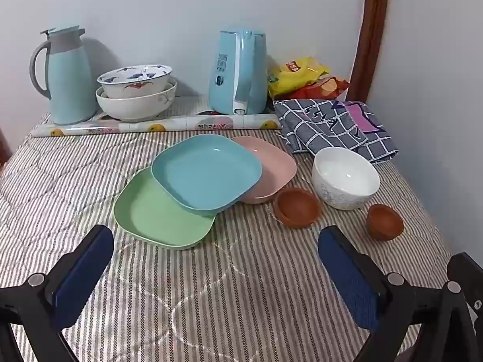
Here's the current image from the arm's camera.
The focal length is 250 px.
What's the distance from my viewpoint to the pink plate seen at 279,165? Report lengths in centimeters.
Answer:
About 42.9 centimeters
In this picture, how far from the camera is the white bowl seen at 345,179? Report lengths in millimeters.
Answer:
About 392 millimeters
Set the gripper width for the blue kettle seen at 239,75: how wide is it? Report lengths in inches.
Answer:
About 4.9 inches
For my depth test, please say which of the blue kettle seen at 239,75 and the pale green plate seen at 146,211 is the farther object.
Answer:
The blue kettle
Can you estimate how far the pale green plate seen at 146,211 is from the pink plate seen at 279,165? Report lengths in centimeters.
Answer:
About 24.1 centimeters
